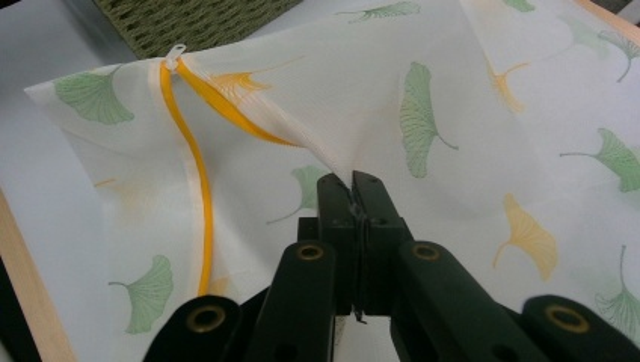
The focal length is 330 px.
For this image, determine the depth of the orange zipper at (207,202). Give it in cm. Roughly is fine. 26 centimetres
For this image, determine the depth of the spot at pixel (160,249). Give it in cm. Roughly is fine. 25 centimetres
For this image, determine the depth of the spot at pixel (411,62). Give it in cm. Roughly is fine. 27 centimetres
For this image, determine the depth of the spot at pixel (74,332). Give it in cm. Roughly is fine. 23 centimetres
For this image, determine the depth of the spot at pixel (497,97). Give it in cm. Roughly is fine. 28 centimetres
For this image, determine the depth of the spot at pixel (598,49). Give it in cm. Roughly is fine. 28 centimetres
